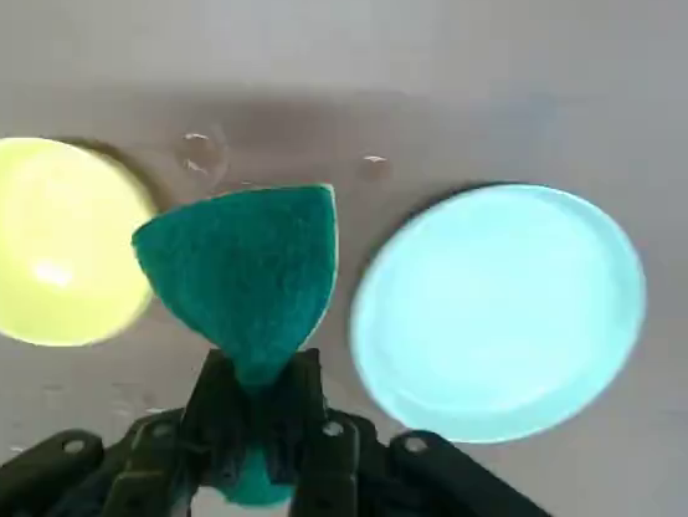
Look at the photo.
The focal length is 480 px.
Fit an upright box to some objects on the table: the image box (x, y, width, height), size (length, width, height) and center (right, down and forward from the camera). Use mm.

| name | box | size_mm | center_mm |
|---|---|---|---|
| light blue plate | [350, 185, 296, 257] | [179, 176, 17] | [97, 41, 328] |

